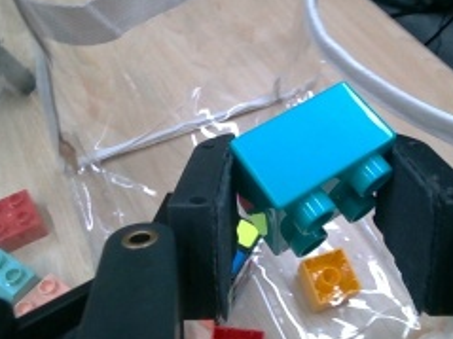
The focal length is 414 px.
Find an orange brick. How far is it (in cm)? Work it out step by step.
Location: (328, 279)
Opposite edges: (304, 291), (352, 267)
Size in pixels = sqrt((352 - 304)^2 + (291 - 267)^2) = 54 px
Actual size ≈ 3.6 cm
Distance = focal length * actual size / size in pixels = 414 * 3.6 / 54 = 27.6 cm
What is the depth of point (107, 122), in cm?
36.2
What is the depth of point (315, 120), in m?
0.08
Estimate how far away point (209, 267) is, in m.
0.07
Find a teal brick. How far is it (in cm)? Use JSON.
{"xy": [313, 158], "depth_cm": 7.7}
